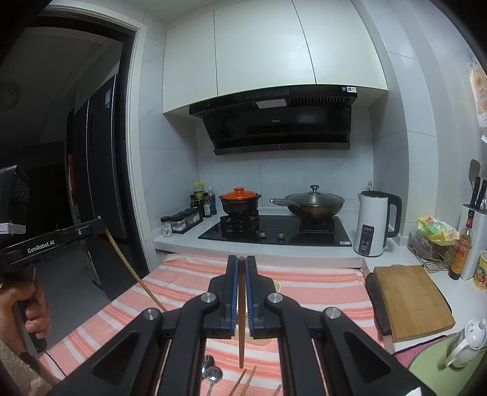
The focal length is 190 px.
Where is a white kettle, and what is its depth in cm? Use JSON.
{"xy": [373, 226], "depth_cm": 57.0}
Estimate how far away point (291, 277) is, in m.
0.651
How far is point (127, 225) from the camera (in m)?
0.905
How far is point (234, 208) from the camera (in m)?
1.020
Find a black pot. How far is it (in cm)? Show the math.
Location: (247, 205)
Opposite edges: (222, 205), (257, 204)
Span in the image = √((257 - 222)² + (205 - 204)²) = 35 px
Actual span ≈ 20.0 cm
Distance = focal length · actual span / span in the image = 190 · 20.0 / 35 = 108.6 cm
